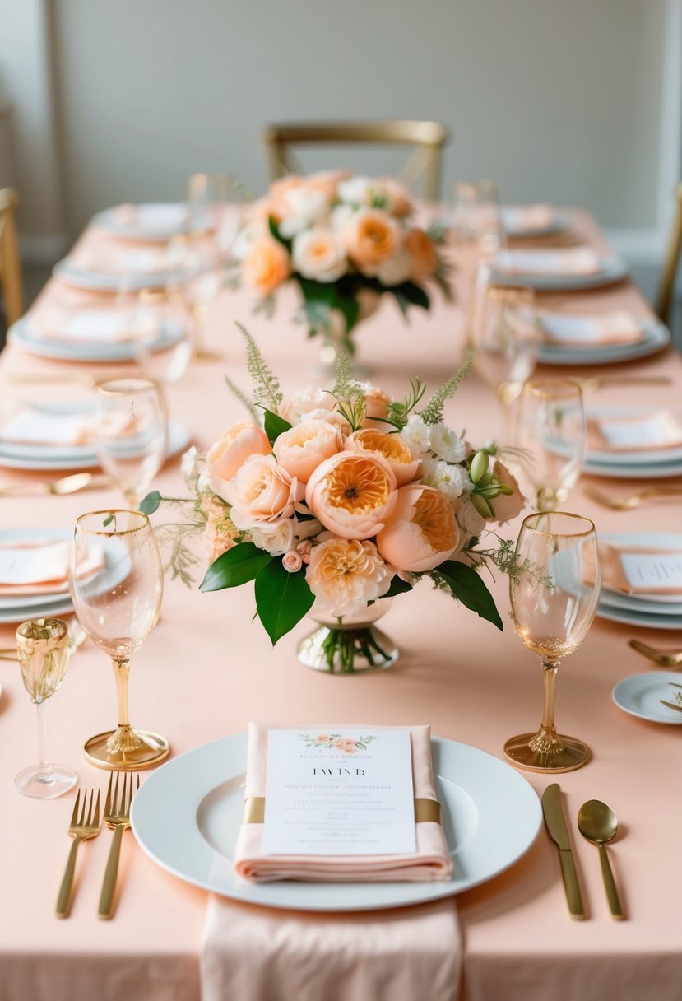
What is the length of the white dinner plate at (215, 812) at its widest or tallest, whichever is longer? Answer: About 0.28m.
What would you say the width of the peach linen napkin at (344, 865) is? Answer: 0.13m wide.
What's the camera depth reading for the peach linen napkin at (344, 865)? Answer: Roughly 1.23m.
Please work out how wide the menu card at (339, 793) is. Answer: Probably around 0.10m.
